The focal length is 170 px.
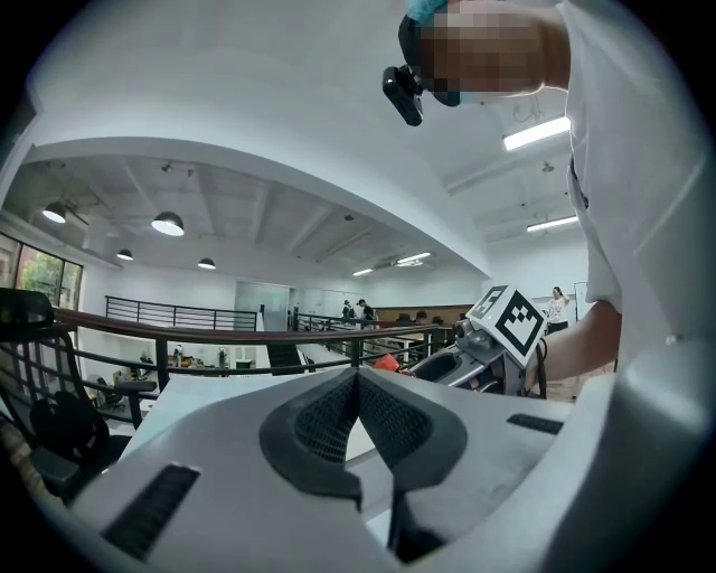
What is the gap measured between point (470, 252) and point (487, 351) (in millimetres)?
3814

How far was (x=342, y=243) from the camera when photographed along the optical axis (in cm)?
538.6

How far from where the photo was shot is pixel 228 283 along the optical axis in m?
5.160

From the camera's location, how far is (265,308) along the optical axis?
5.869 metres

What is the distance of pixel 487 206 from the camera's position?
3.093 meters

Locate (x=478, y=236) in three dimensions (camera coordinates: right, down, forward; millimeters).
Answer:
(3125, -1277, 3734)

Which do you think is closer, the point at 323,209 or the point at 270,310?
the point at 323,209

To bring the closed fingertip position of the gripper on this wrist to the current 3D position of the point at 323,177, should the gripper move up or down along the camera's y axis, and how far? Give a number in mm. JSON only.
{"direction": "up", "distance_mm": 959}

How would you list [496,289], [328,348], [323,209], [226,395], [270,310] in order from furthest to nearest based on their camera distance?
[270,310]
[328,348]
[323,209]
[226,395]
[496,289]

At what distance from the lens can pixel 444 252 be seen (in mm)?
2652

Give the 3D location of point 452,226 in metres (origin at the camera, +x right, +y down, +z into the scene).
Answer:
(1.734, -1.084, 2.748)

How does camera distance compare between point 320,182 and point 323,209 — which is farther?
point 323,209

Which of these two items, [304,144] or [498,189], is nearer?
[304,144]

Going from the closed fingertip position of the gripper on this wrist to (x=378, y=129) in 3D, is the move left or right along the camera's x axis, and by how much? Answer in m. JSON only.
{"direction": "right", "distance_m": 0.292}

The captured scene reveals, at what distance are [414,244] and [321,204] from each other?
3.104 meters

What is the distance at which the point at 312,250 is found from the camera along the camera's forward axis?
6.028m

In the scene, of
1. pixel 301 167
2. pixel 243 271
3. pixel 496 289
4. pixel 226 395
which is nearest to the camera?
pixel 496 289

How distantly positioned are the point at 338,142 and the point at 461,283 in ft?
16.307

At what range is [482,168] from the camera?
2233mm

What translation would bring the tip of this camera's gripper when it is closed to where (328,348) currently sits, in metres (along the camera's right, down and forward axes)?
(-0.801, 1.673, 4.348)

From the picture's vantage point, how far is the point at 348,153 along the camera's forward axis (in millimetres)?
1486

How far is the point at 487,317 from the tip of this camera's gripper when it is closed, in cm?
14.6

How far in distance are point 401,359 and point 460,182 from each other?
3.387 m

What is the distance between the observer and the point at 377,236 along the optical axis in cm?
487.2

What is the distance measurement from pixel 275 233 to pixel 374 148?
4325mm

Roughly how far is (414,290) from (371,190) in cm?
460.6

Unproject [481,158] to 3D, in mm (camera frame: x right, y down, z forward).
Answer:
(2125, -2186, 2083)
